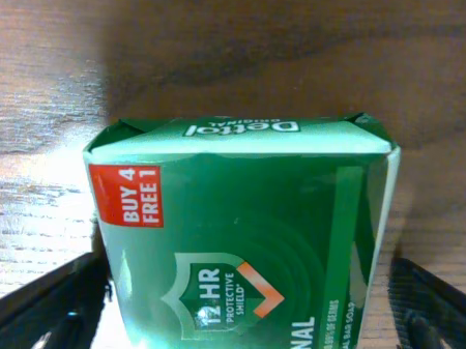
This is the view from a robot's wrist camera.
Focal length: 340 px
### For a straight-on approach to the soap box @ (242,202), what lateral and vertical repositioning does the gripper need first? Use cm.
right by 0.0 and up by 4.1

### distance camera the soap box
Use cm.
5.7

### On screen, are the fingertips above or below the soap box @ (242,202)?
below

